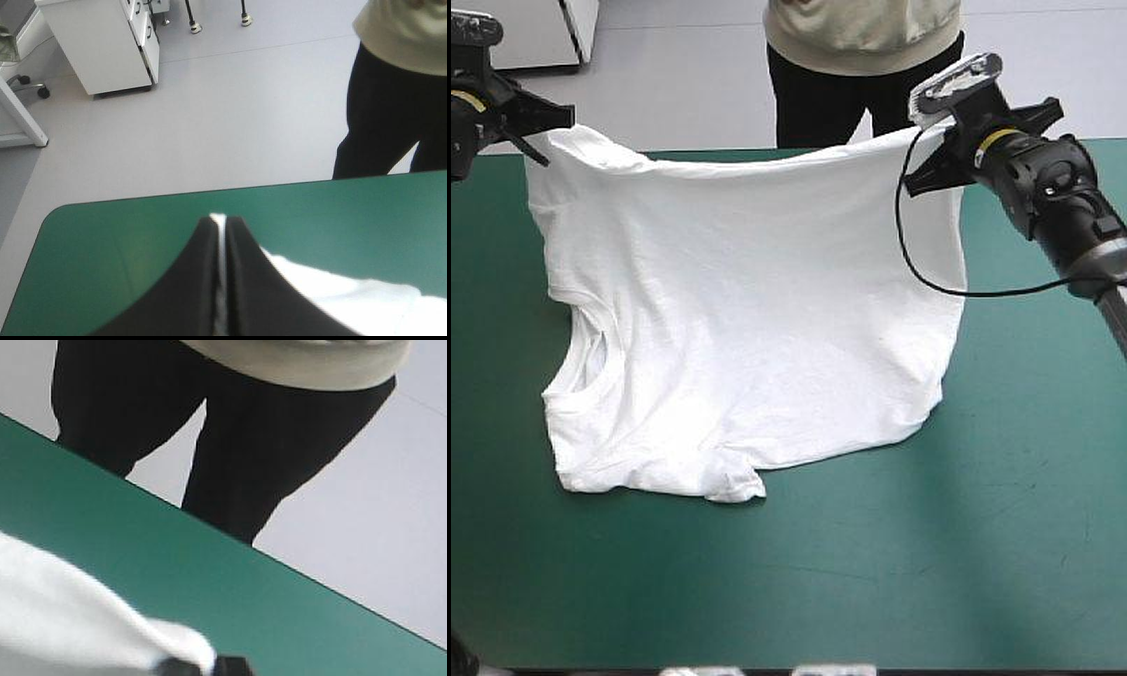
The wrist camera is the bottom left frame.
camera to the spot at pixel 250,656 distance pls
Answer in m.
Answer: 0.425 m
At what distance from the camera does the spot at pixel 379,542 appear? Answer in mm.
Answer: 1672 mm
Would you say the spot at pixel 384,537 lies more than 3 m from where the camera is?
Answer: no
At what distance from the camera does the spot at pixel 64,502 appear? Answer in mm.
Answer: 449 mm
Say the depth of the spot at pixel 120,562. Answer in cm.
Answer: 43.4 cm
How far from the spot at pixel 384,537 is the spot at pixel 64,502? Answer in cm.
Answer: 134.7 cm
